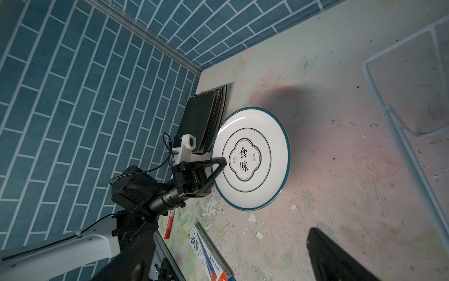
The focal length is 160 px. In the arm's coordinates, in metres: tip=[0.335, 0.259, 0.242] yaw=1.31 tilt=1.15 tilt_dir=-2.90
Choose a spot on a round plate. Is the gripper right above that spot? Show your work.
Round plate: pixel (251, 139)
Going straight down, the gripper lands at: (339, 233)
Error right in the picture ≈ -0.084 m
Error up in the picture ≈ 0.151 m
Picture right, in the arm's axes = (cos(yaw), sin(yaw)) = (cos(1.31), sin(1.31)) = (0.258, 0.966)
Picture up, in the arm's axes = (-sin(yaw), cos(yaw)) = (-0.966, 0.258)
Move = error right * picture right + error up * picture up = -0.084 * (0.258, 0.966) + 0.151 * (-0.966, 0.258) = (-0.168, -0.042) m
Goal = tip + move = (0.335, 0.259) + (-0.168, -0.042) = (0.167, 0.217) m
Distance to move = sqrt((-0.168)^2 + (-0.042)^2) = 0.173 m
Lined up (within 0.02 m)? 0.173 >= 0.02, so no
